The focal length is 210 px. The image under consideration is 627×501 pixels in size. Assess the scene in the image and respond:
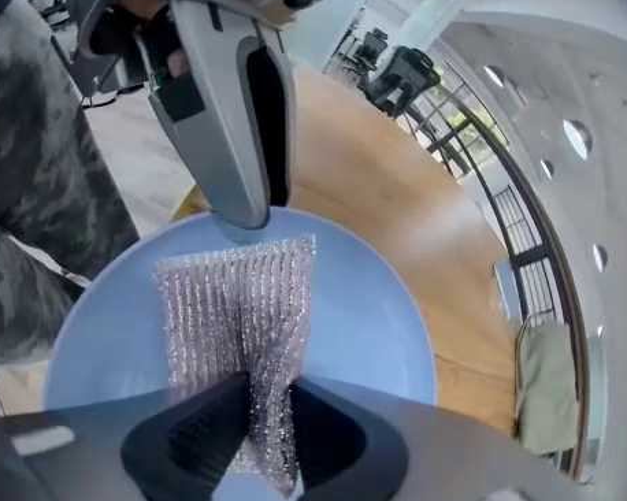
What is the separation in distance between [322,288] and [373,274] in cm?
4.2

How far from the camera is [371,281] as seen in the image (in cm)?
16.4

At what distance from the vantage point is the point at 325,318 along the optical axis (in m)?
0.148

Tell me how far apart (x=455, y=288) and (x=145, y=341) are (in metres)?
0.380

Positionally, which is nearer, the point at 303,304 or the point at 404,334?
the point at 303,304

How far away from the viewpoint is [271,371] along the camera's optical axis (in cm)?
9.5

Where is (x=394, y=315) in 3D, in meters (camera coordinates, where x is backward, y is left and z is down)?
(-0.166, -0.068, 0.052)

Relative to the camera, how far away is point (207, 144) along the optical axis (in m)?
0.065

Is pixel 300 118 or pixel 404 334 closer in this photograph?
pixel 404 334

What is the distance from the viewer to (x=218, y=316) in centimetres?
10.6

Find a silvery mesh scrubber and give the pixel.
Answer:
(241, 299)

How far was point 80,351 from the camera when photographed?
4.9 centimetres

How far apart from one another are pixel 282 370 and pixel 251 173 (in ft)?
0.313

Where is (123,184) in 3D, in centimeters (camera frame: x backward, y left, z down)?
(-73.9, 90.8, -36.2)

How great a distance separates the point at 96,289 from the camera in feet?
0.197

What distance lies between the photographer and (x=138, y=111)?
0.929m

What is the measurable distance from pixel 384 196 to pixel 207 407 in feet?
0.960

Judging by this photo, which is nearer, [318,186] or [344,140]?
[318,186]
